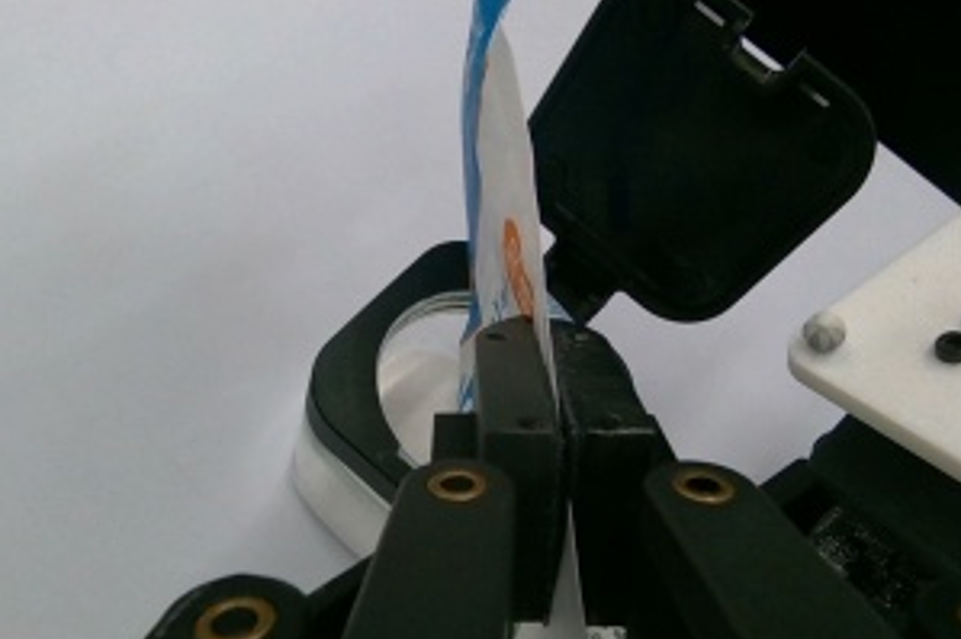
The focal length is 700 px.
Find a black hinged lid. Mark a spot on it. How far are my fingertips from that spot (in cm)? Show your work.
Where the fingertips would meet: pixel (528, 378), depth: about 11.2 cm
Black hinged lid: pixel (705, 149), depth: about 16.7 cm
Forward = object depth - fingertip depth = 16.7 - 11.2 = 5.5 cm
Right of the fingertips: about 4.7 cm
Down from the fingertips: about -5.4 cm
Straight-line distance = sqrt(forward^2 + right^2 + down^2) = sqrt(5.5^2 + 4.7^2 + (-5.4)^2) = 9.0 cm
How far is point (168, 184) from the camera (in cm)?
27.3
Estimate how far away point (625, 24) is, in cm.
16.2
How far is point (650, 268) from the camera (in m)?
0.189
